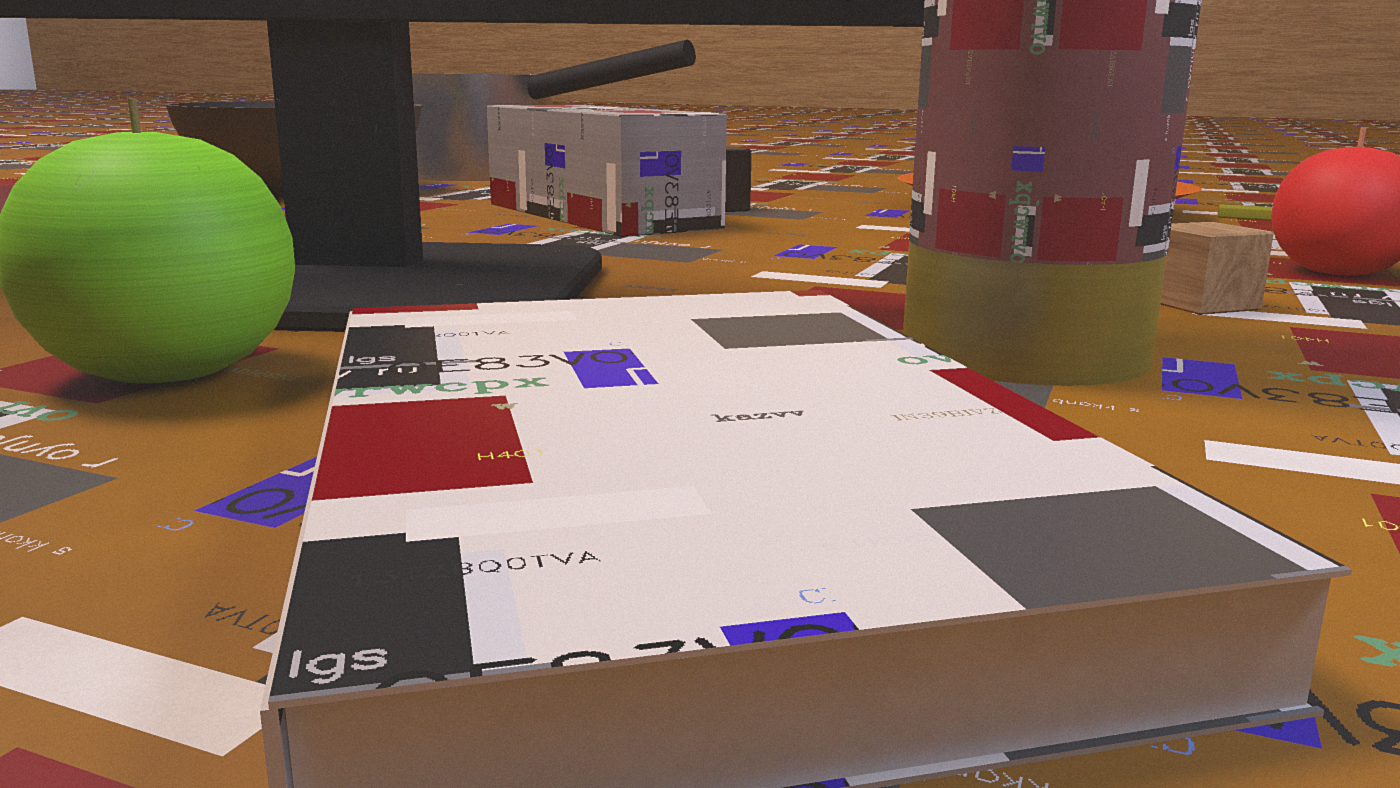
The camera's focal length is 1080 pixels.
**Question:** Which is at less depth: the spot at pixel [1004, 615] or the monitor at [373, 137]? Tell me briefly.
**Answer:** The spot at pixel [1004, 615].

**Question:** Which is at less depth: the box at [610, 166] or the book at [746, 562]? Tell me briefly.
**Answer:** The book.

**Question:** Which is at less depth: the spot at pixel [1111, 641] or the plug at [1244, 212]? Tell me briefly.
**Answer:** The spot at pixel [1111, 641].

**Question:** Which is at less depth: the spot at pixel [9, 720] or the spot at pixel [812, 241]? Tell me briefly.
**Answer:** The spot at pixel [9, 720].

